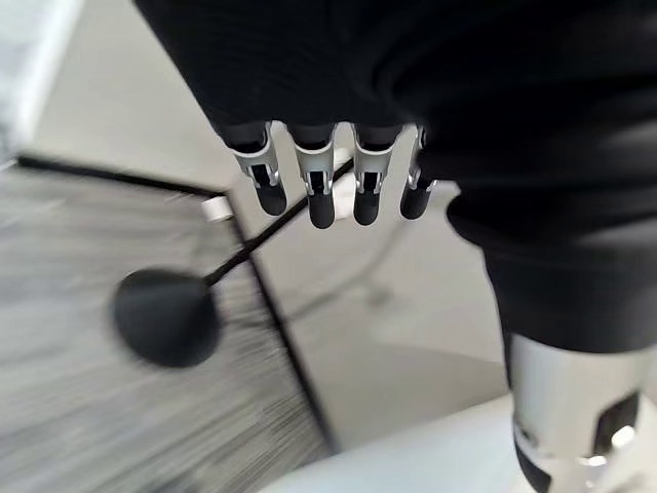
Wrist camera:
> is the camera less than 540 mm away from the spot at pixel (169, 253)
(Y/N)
N
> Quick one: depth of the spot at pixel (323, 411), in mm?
952 mm
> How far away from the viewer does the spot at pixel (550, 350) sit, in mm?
73 mm
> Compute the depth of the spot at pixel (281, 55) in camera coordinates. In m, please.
0.064 m
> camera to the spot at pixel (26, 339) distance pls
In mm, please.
548 mm
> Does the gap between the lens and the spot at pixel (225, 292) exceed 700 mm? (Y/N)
Y
